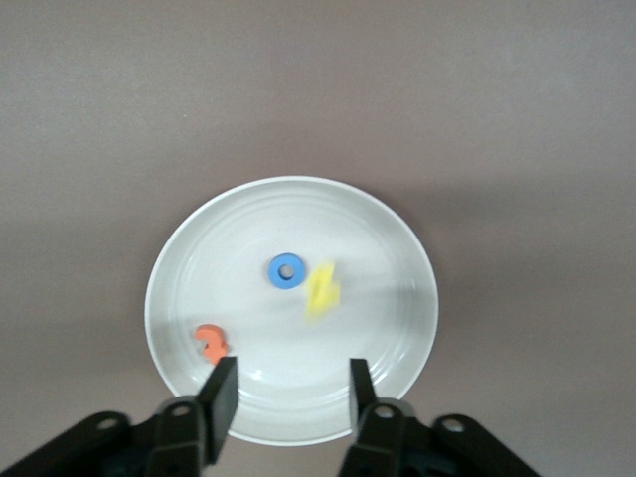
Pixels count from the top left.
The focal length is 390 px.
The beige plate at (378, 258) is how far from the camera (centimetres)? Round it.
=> About 27cm.
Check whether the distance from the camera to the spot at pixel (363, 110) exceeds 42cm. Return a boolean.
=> false
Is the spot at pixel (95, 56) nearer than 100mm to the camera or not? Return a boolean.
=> false
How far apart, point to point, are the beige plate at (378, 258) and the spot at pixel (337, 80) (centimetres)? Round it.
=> They're about 12cm apart.
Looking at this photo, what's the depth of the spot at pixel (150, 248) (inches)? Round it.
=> About 11in.
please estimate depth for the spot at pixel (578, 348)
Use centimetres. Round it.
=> Approximately 31cm.
